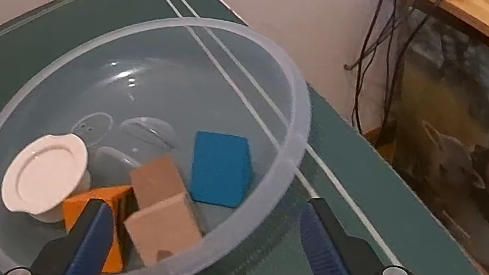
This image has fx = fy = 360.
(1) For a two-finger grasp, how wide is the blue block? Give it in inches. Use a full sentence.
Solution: The width of the blue block is 1.3 inches.
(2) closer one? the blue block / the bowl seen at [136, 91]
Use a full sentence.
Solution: Of the blue block and the bowl seen at [136, 91], the lower depth value goes to the blue block.
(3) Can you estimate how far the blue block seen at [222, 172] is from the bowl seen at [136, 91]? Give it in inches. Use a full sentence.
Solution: The blue block seen at [222, 172] lies at a distance from the bowl seen at [136, 91] of about 4.7 inches.
